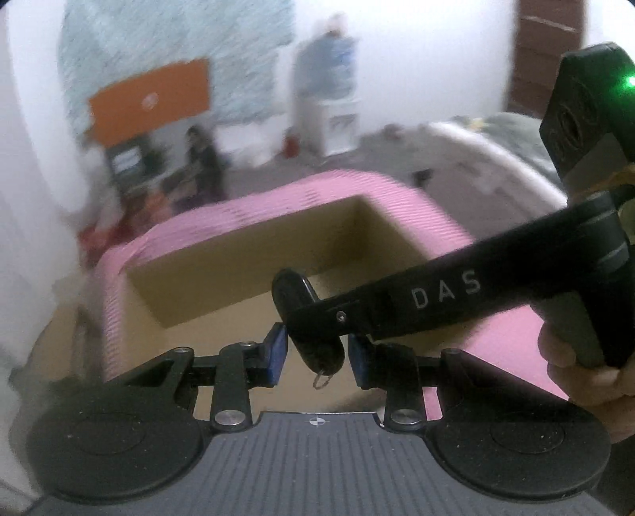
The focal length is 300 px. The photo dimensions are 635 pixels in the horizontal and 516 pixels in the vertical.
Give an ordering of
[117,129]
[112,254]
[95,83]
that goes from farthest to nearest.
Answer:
[95,83] → [117,129] → [112,254]

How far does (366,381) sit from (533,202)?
2.039 ft

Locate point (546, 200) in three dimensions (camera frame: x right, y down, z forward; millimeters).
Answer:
(470, -128, 469)

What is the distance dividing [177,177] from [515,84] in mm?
2999

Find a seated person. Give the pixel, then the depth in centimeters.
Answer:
(203,159), 102.7 centimeters

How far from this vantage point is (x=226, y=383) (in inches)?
3.07

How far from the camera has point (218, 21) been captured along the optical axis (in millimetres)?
1098

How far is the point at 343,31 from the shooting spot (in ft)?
4.081

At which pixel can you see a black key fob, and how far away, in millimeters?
(295, 291), 144 millimeters

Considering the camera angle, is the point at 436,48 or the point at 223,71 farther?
the point at 436,48

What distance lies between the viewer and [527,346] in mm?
301

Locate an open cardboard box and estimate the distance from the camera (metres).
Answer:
(246, 257), 0.343 metres

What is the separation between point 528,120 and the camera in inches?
26.94

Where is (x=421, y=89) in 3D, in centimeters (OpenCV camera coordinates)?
(76.7, -128.2, 184.0)

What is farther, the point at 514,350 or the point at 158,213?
the point at 158,213

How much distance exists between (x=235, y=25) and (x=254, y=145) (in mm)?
743

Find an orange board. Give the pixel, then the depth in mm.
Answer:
(150, 99), 756 mm

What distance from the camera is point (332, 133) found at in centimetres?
162.9

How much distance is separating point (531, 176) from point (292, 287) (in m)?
0.618

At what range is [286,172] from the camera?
1.575m

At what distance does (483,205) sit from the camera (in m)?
0.656
